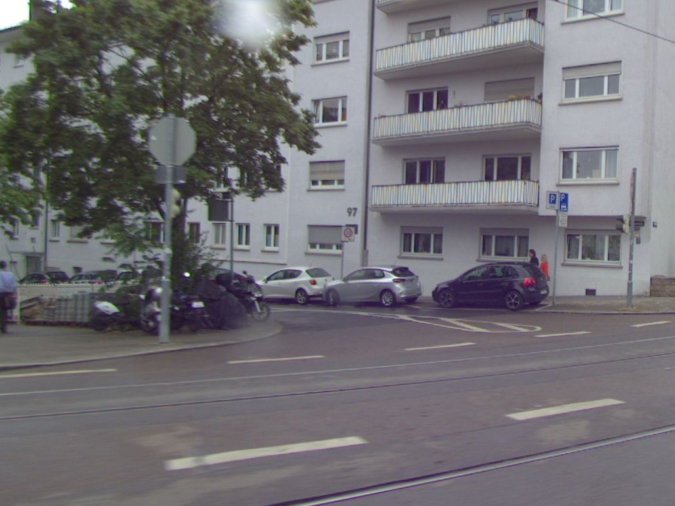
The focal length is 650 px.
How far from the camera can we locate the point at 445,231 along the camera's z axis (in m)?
26.3

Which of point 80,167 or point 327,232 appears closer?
point 80,167

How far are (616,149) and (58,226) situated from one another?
35.6 metres

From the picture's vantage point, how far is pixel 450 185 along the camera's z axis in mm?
24750

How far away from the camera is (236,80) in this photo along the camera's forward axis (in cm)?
1733

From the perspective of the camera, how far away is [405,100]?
27.8 meters

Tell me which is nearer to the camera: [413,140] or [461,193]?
[461,193]

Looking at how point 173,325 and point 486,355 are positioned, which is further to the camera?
point 173,325

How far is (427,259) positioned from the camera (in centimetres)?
2684

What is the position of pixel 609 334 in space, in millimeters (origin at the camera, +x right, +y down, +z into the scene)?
(5130, 1484, 11577)

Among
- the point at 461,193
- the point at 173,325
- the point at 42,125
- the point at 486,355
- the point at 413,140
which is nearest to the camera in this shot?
the point at 486,355

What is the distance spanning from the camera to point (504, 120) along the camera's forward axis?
22.8 meters

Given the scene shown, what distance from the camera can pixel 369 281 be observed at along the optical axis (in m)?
24.0

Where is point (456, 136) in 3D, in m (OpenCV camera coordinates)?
(4.87, -4.60, 25.97)

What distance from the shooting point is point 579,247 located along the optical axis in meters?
22.9

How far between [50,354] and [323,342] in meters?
4.05

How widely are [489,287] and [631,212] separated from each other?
5806mm

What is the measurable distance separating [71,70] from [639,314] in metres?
15.7

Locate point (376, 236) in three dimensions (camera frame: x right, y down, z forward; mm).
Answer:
(1790, -685, 28613)

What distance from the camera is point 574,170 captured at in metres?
22.1

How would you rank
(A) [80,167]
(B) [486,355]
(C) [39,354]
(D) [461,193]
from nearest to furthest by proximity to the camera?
(B) [486,355], (C) [39,354], (A) [80,167], (D) [461,193]

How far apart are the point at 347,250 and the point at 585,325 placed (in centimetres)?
1675

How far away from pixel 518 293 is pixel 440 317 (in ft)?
19.0
